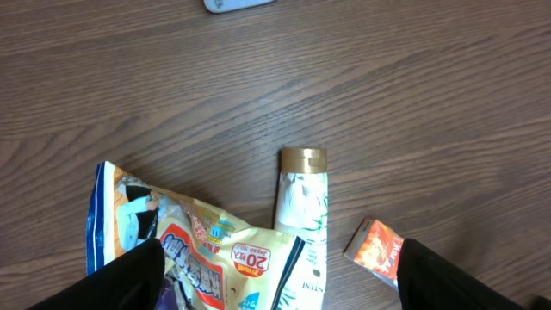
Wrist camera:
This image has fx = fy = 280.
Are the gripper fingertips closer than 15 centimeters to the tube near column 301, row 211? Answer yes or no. no
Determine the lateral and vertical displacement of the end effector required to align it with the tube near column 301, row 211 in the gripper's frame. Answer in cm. right 2.6, down 10.1
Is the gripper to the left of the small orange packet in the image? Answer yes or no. yes
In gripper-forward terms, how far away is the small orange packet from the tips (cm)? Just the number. 15.7
